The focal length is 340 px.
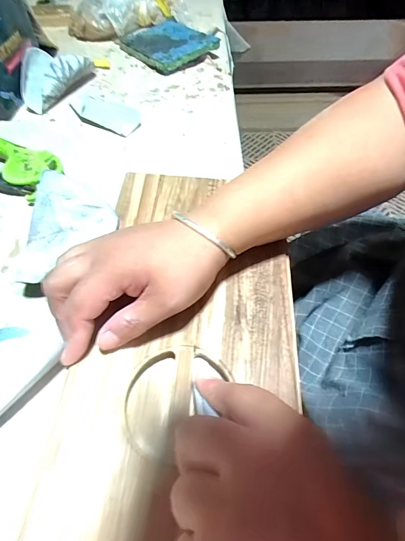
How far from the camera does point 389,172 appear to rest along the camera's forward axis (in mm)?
256

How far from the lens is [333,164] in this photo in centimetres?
24.3

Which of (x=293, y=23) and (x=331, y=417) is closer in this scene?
(x=331, y=417)

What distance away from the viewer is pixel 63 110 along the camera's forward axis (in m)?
0.435

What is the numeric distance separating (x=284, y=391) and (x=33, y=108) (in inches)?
17.39

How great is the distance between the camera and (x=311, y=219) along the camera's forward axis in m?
0.263

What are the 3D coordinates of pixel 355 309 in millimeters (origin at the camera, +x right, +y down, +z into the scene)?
(170, 43, 377)

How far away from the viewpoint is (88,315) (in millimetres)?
213

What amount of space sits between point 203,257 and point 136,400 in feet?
0.348

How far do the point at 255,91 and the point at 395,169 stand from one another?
185.2 centimetres

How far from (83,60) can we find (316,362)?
0.478 metres

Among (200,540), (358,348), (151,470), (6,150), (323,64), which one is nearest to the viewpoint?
(200,540)

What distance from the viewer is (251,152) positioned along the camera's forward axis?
1616mm

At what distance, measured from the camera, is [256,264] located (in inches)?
11.06

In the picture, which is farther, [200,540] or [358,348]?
[358,348]

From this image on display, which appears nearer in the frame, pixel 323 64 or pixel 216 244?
pixel 216 244

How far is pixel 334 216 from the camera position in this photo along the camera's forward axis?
267 millimetres

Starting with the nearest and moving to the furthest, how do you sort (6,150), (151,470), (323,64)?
1. (151,470)
2. (6,150)
3. (323,64)

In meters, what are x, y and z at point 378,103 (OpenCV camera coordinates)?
(0.133, -0.126, 0.256)

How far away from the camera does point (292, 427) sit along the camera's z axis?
159 mm

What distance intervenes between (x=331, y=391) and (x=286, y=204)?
0.184 metres

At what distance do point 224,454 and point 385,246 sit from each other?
1.138 feet

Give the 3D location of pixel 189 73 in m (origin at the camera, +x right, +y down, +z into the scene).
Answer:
(-0.019, -0.285, 0.492)
